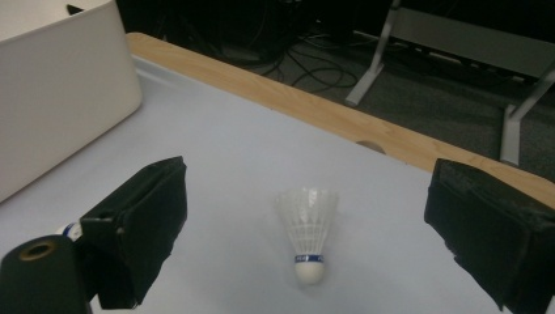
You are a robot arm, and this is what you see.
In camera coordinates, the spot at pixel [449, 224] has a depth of 8.0 centimeters.
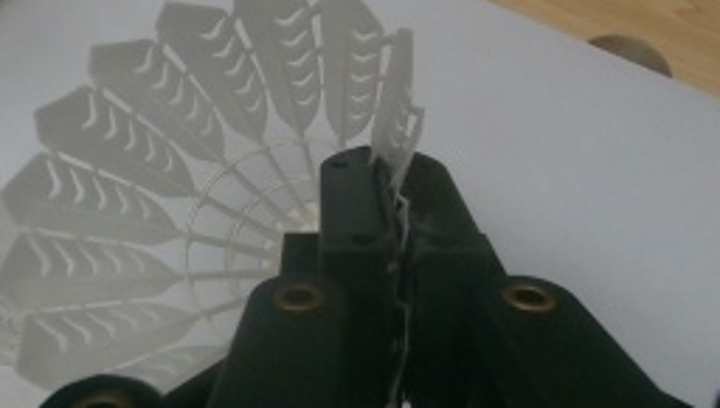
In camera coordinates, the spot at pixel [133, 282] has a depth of 14.9 centimeters.
